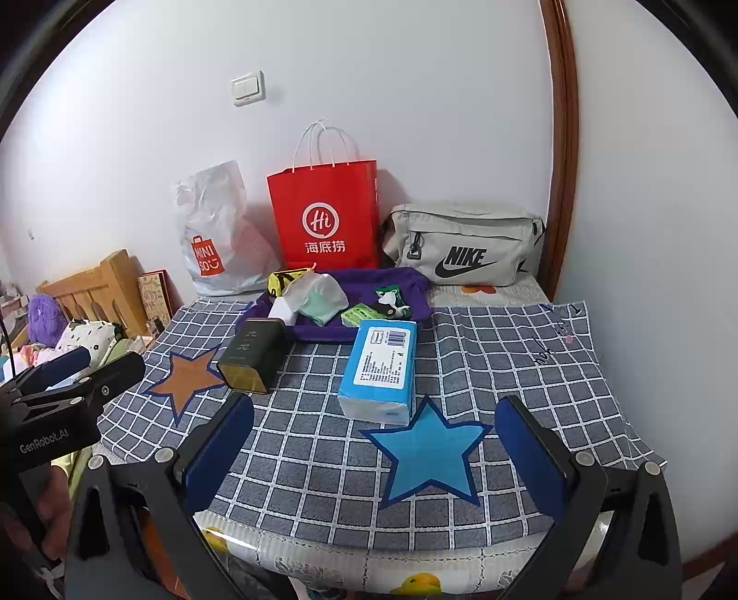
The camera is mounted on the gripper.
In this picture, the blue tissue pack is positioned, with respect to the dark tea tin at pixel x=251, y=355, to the right.
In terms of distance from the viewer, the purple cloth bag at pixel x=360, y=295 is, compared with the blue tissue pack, farther.
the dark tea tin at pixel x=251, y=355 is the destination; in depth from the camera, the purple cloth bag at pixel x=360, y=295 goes closer
